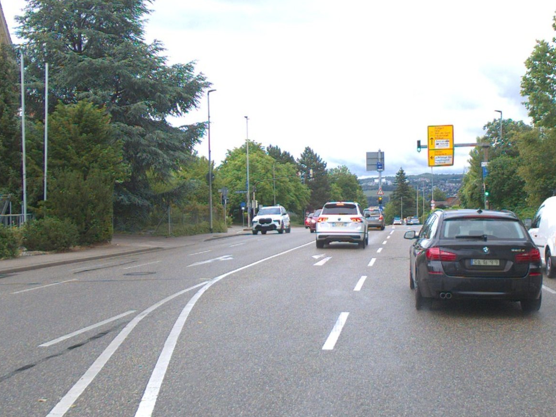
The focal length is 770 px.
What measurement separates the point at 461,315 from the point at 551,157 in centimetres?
2486

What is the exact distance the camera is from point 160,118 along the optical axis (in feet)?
159

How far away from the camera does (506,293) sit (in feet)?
32.8

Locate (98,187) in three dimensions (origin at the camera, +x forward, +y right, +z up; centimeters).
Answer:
(3191, -724, 81)

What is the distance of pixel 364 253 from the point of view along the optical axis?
83.1ft

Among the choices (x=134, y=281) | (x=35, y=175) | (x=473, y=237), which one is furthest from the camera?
(x=35, y=175)

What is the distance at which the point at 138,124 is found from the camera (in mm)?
42753

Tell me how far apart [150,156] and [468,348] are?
33.5 meters

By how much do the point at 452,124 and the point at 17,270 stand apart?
4206cm

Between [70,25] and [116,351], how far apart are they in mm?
36984

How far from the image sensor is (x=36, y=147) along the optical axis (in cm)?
3307

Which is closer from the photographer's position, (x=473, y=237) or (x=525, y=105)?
(x=473, y=237)

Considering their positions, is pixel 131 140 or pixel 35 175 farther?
pixel 131 140

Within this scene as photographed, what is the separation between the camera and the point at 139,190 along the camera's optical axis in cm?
4891

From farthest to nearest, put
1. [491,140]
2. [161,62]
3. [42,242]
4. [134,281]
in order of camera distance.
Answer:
[491,140] → [161,62] → [42,242] → [134,281]

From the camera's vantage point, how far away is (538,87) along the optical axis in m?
31.3

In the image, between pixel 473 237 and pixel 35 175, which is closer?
pixel 473 237

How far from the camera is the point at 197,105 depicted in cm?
4474

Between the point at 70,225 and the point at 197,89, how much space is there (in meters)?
15.8

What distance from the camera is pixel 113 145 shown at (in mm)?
40357

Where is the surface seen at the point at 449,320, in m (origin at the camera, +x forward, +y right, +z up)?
(10.38, 2.33, -1.45)

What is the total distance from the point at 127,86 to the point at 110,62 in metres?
1.83

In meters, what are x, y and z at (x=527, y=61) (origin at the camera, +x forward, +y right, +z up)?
(31.69, 10.45, 5.87)
